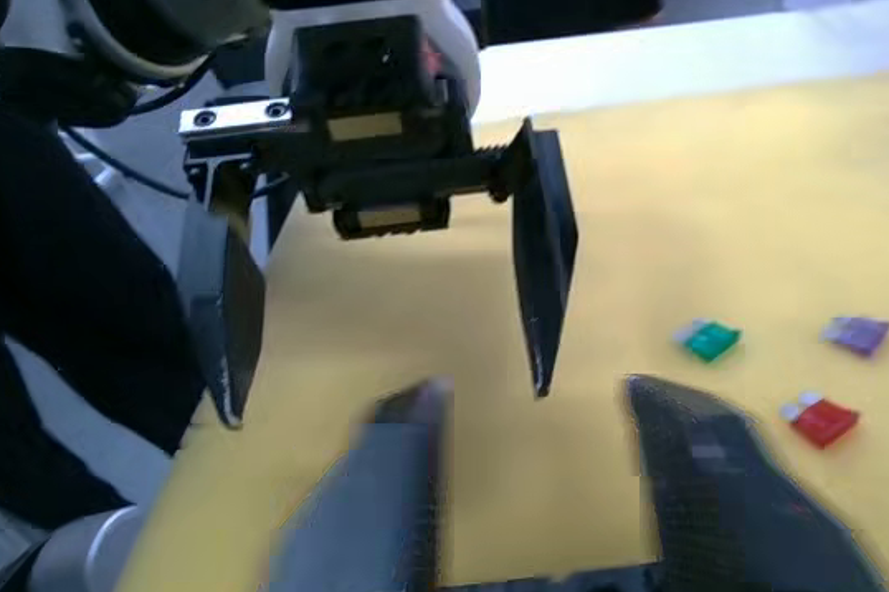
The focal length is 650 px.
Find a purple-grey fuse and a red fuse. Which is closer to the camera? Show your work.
Purple-grey fuse: pixel (861, 334), depth ≈ 23.5 cm
Red fuse: pixel (820, 419), depth ≈ 20.7 cm
Comparison: 20.7 < 23.5
Closer: red fuse
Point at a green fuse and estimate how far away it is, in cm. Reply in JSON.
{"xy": [706, 336], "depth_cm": 24.3}
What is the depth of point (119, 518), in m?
0.384
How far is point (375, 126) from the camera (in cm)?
16.6
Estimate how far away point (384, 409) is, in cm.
8.3
